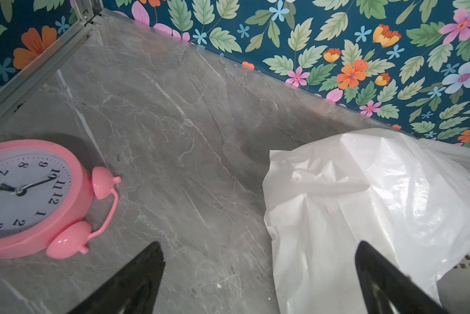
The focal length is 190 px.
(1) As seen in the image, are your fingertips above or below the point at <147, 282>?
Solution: In the image, the fingertips are above the point at <147, 282>.
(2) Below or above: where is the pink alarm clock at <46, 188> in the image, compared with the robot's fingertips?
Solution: In the image, the pink alarm clock at <46, 188> is above the robot's fingertips.
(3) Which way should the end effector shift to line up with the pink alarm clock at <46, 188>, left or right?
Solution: Relative to the gripper, the pink alarm clock at <46, 188> is on the left.
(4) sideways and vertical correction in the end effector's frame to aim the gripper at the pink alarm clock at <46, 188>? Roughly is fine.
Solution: The in-plane displacement from the gripper axis to the pink alarm clock at <46, 188> amounts to 0.23 metres left and 0.05 metres down.
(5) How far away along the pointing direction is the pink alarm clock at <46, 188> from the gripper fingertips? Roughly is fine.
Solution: The gripper's remaining advance to be level with the pink alarm clock at <46, 188> is 0.10 metres.
